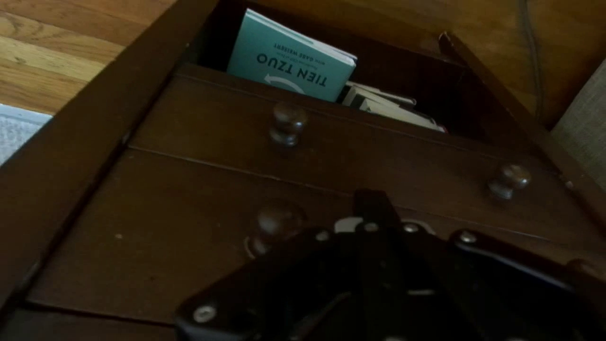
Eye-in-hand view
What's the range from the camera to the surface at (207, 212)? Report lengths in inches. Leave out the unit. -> 7.2
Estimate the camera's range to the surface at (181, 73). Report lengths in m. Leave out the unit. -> 0.278
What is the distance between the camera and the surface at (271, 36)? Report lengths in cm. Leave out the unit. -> 44.9
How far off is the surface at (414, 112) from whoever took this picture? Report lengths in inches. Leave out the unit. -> 22.0
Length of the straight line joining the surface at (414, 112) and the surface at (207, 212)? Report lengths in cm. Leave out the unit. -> 45.4
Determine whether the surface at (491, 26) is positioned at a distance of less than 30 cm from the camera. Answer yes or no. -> No.
